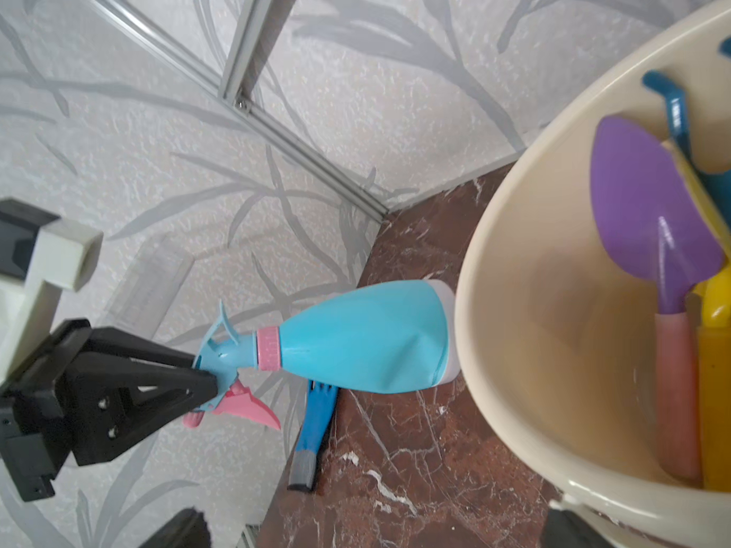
Operator: Distance from the end of the fingers to the pink handle seen at (676,353), please.
Robot: It measures 221 millimetres.
